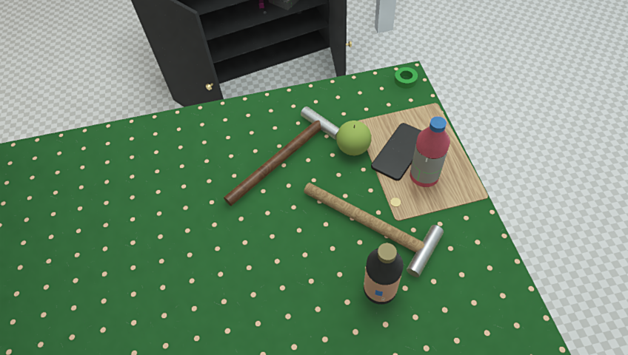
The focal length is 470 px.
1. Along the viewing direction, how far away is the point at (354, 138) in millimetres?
Around 1019 mm.
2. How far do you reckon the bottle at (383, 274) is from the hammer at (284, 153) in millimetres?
Around 397 mm.
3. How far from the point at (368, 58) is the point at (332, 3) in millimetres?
Around 435 mm.
